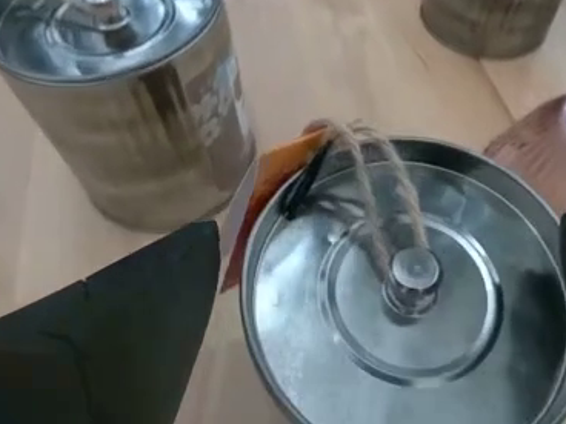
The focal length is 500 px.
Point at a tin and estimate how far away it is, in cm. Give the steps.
Position in the image: (103, 33)
Opposite edges: (47, 136), (224, 9)
Apparent size = sqrt((224 - 47)^2 + (136 - 9)^2) = 218 px
True size: about 7.2 cm
Distance = focal length * true size / apparent size = 500 * 7.2 / 218 = 16.5 cm
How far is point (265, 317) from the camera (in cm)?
10.9
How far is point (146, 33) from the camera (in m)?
0.16
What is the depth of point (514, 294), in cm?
11.4
